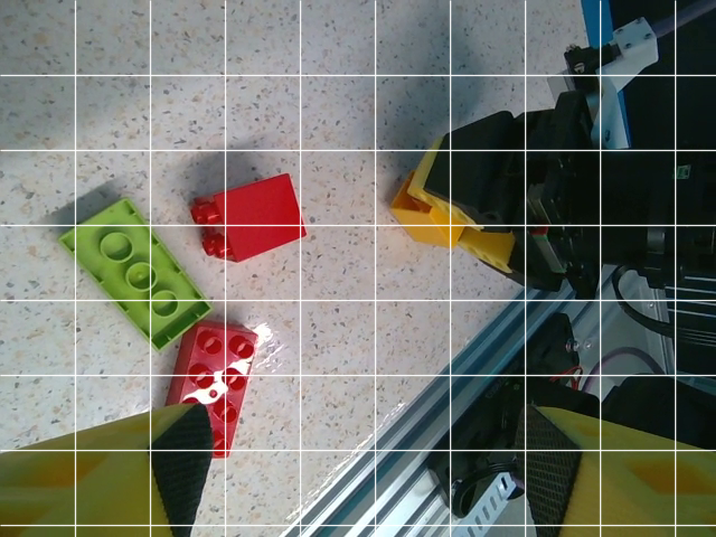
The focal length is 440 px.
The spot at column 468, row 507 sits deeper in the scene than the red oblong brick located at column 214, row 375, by 147 millimetres.
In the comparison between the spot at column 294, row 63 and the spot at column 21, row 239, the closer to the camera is the spot at column 21, row 239.
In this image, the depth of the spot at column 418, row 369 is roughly 315 millimetres.
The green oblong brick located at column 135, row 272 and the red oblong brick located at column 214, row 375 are 59 millimetres apart.
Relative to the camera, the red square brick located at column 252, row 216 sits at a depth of 198 millimetres.
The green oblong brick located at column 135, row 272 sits 192 millimetres from the camera.
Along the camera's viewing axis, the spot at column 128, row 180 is 195 millimetres out.
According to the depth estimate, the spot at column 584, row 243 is 204 millimetres from the camera.
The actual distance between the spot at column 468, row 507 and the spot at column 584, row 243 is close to 254 millimetres.
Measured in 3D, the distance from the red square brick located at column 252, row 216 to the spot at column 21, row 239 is 92 millimetres.
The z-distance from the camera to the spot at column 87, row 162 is 185 millimetres.
